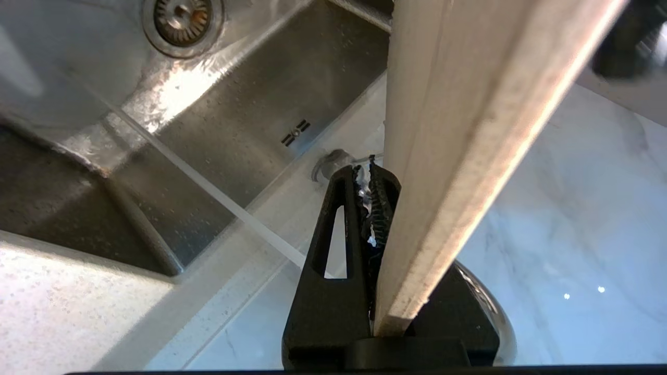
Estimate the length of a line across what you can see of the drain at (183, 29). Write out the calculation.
Actual size ≈ 10.5 cm
Edges: (144, 29), (220, 29)
Apparent size = 220 - 144 = 76 px
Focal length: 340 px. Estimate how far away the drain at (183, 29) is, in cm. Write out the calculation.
Depth = focal length × actual size / apparent size = 340 × 10.5 / 76 = 47.0 cm
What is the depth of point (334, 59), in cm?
54.6
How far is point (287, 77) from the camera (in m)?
0.534
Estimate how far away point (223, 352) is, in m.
0.492
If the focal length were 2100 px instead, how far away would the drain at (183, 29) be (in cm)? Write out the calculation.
Depth = focal length × actual size / apparent size = 2100 × 10.5 / 76 = 290.1 cm
